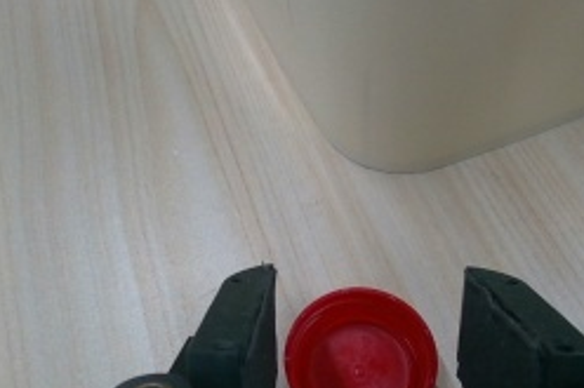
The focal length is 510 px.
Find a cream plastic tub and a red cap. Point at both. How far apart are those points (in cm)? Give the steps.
Cream plastic tub: at (434, 74), depth ≈ 10.9 cm
Red cap: at (361, 360), depth ≈ 11.7 cm
Difference across the image ≈ 6.4 cm
Depth difference = 11.7 - 10.9 = 0.8 cm
Straight-line distance = √(difference across the image² + depth difference²) = √(6.4² + 0.8²) = 6.4 cm
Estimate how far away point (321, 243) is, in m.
0.14
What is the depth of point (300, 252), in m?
0.13
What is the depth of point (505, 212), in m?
0.14
